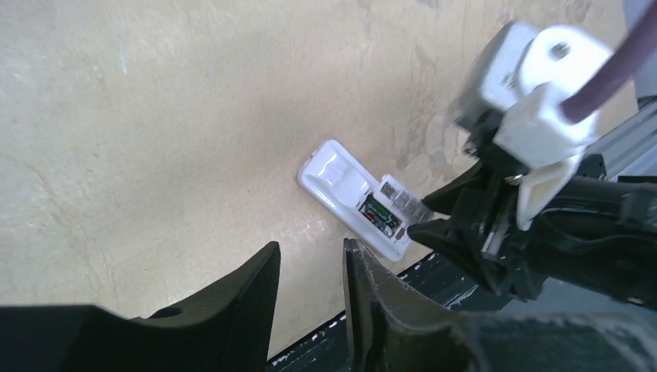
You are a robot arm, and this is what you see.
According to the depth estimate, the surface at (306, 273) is 30.0 cm from the camera.
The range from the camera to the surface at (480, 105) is 12.2 cm.
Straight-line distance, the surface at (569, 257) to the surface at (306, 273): 20.3 cm.
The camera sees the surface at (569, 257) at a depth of 15.7 cm.
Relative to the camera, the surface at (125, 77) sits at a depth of 23.2 cm.
